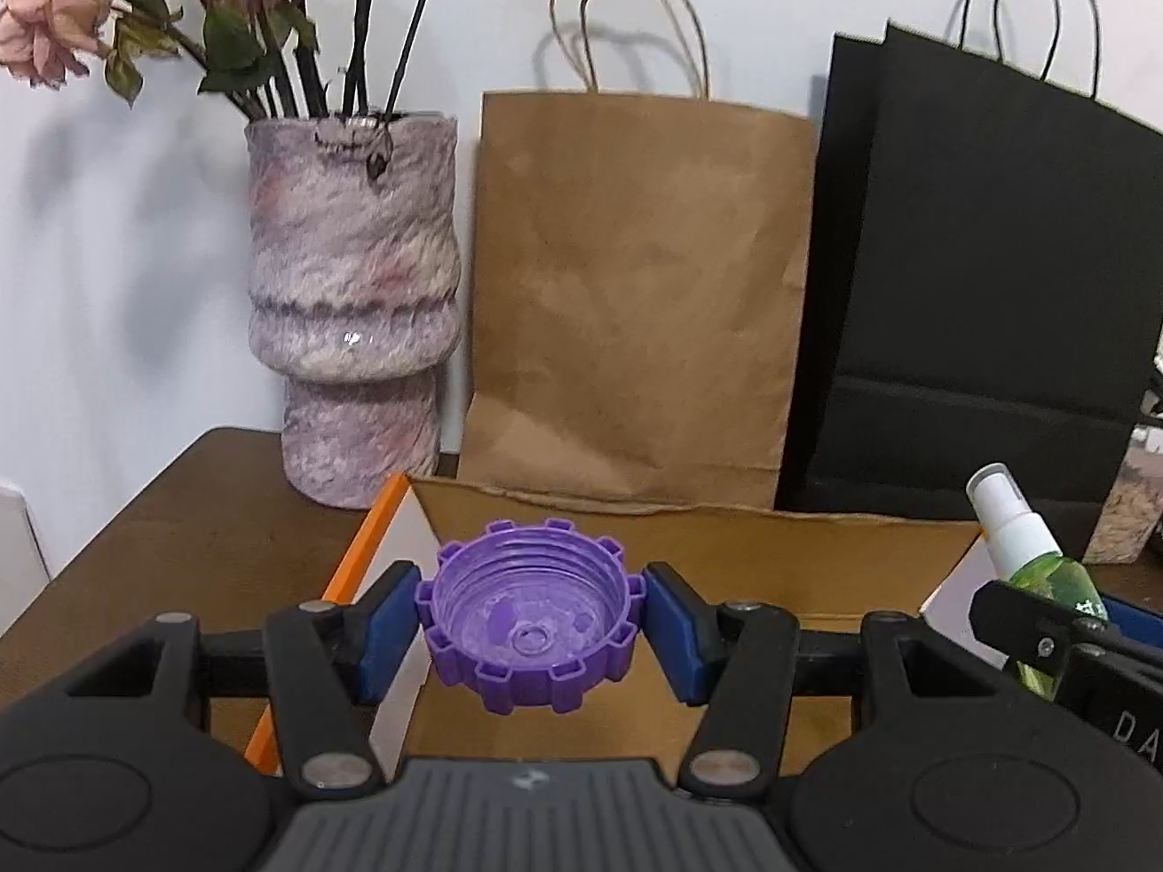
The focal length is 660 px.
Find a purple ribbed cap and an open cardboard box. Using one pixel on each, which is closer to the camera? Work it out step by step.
Purple ribbed cap: pixel (529, 617), depth ≈ 14.3 cm
Open cardboard box: pixel (715, 559), depth ≈ 32.9 cm
Compare the depths: 14.3 < 32.9
Closer: purple ribbed cap
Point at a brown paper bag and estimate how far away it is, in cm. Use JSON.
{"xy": [640, 301], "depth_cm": 37.8}
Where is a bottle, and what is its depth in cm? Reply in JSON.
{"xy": [1040, 573], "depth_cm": 14.5}
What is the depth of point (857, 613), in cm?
33.5
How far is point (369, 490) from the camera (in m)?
0.404
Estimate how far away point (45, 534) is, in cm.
63.8
